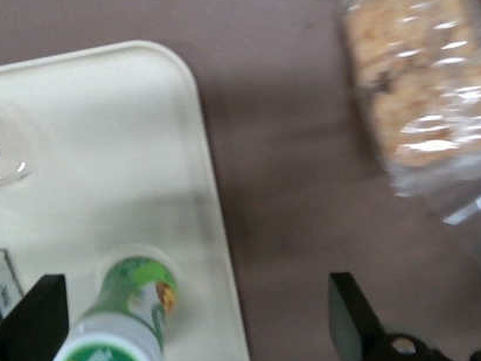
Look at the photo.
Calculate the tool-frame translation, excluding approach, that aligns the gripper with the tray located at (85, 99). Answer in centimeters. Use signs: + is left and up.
+8.3, +5.1

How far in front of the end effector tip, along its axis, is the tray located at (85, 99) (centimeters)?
13.8

